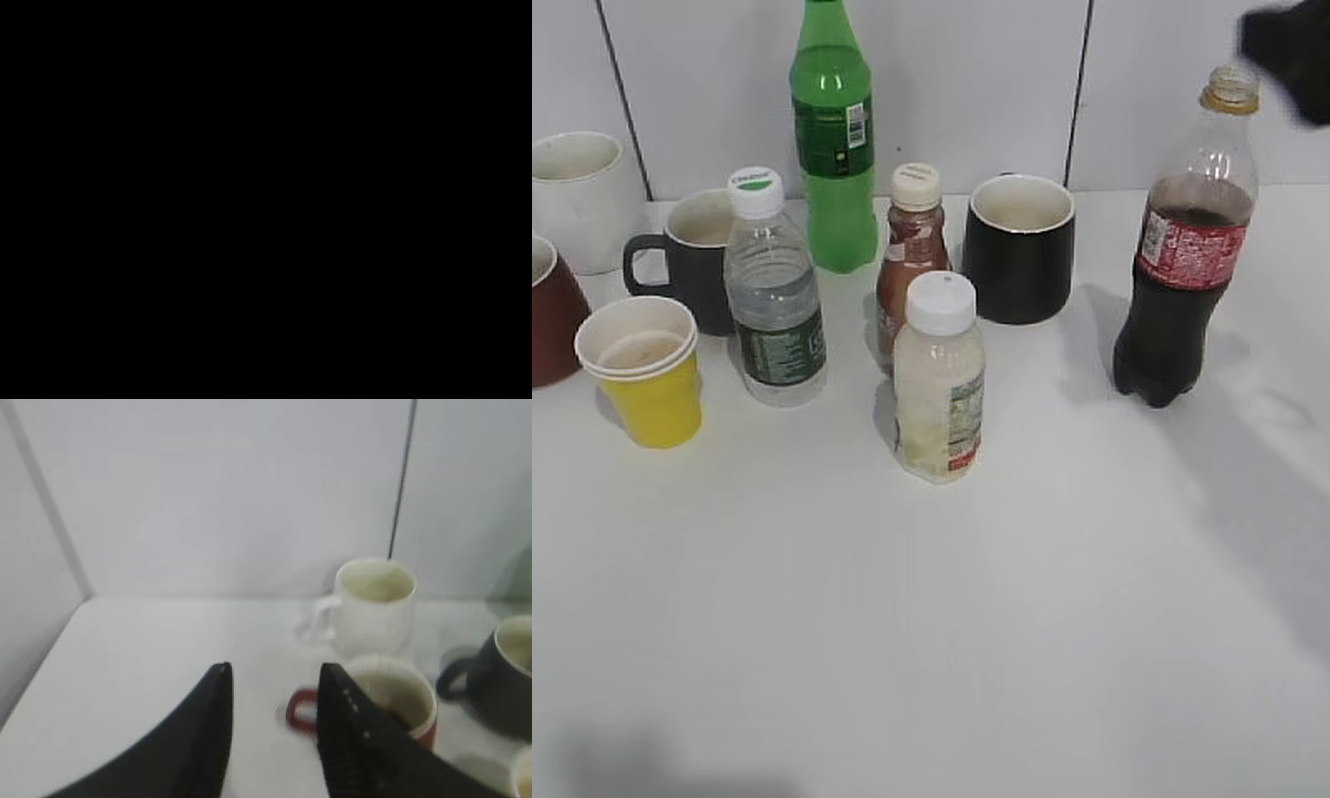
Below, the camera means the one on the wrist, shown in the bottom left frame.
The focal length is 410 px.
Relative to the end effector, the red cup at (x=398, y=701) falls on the right.
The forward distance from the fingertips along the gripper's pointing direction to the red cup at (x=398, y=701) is 19.4 centimeters.
